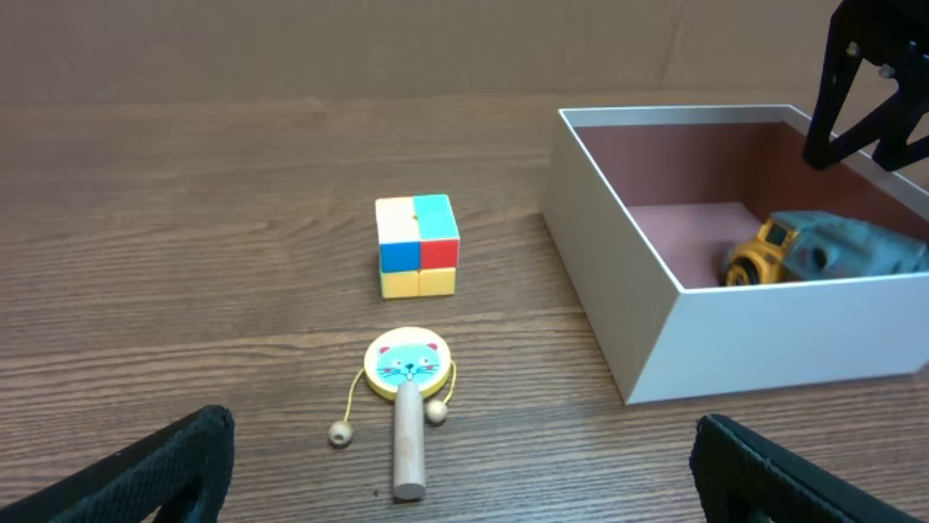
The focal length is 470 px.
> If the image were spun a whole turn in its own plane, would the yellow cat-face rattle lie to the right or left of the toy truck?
left
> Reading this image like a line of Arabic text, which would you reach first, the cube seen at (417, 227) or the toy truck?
the toy truck
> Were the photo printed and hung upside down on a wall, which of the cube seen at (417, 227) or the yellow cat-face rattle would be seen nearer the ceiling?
the yellow cat-face rattle
